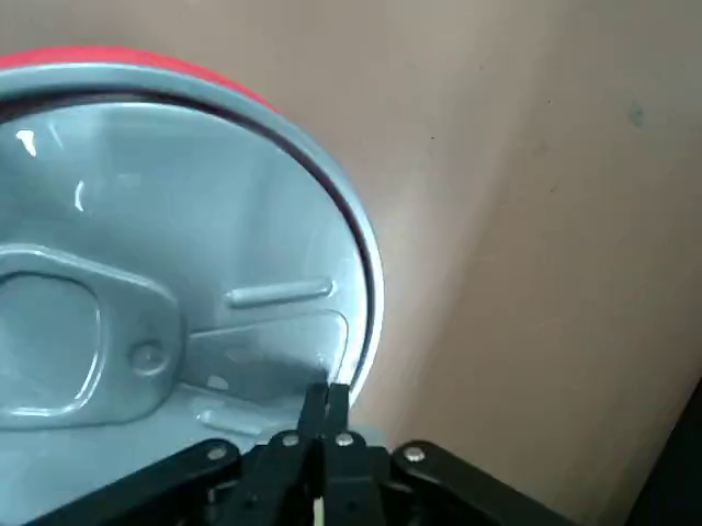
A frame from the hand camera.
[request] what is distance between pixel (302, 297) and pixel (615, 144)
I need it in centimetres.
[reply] 53.1
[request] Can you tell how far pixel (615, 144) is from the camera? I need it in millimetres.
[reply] 517
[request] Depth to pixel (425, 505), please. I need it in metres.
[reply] 0.099
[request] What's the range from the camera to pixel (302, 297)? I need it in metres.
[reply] 0.143
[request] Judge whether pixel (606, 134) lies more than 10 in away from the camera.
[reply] yes
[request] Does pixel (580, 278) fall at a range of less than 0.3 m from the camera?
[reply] no
